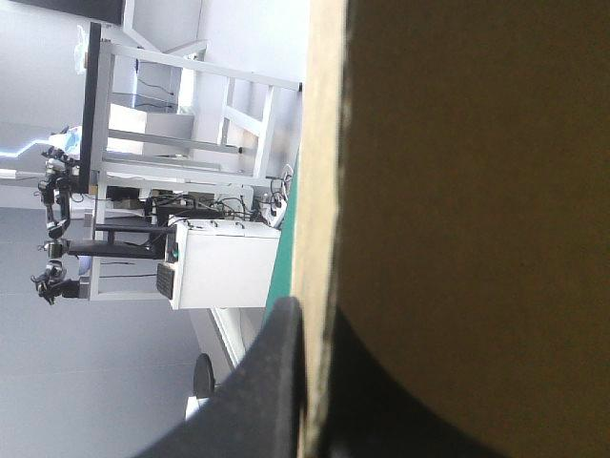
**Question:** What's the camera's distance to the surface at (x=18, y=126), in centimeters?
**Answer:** 381 centimeters

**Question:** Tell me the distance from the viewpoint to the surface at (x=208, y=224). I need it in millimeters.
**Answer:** 2439 millimeters

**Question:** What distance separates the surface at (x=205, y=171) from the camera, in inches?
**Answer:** 112 inches

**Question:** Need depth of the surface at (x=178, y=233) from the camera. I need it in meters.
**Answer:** 2.35 meters

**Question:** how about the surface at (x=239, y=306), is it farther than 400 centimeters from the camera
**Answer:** No

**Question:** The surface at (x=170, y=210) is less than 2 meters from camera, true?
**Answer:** No

